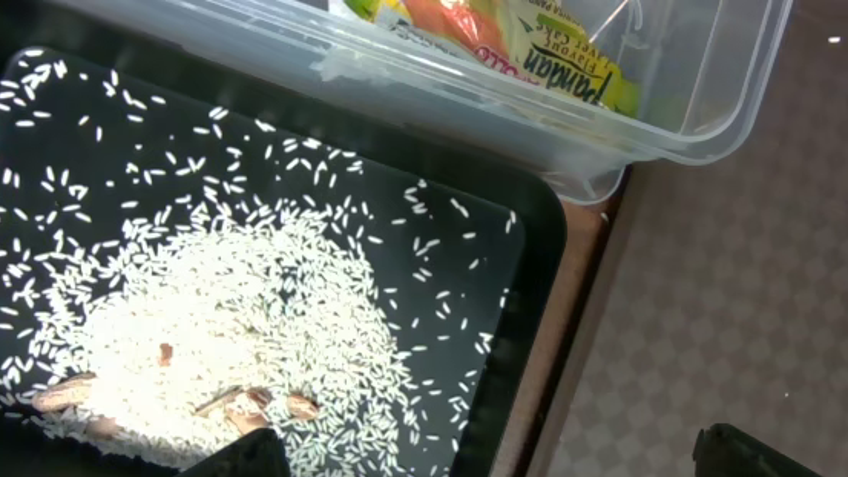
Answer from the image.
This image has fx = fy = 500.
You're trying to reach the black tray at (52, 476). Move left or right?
left
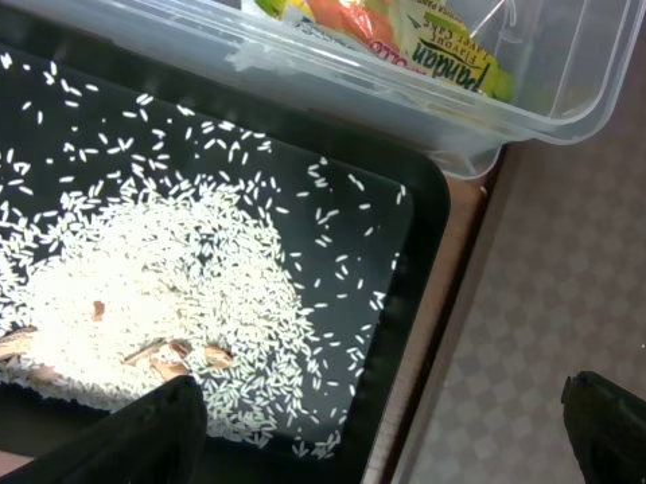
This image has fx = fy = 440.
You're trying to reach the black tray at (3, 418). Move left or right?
left
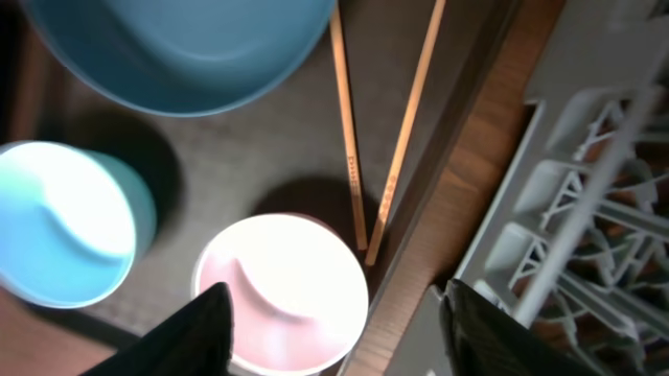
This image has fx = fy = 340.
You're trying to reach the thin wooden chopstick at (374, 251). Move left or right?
right
